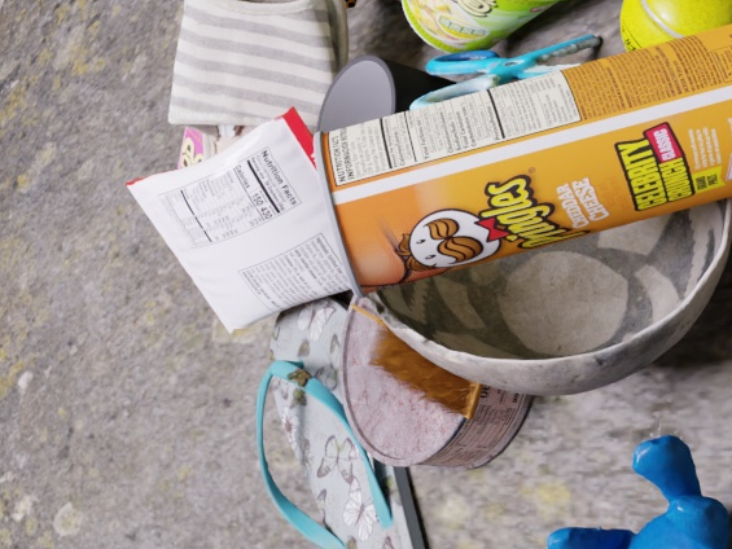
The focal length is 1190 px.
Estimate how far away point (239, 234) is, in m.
0.753
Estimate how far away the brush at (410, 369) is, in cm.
65.6
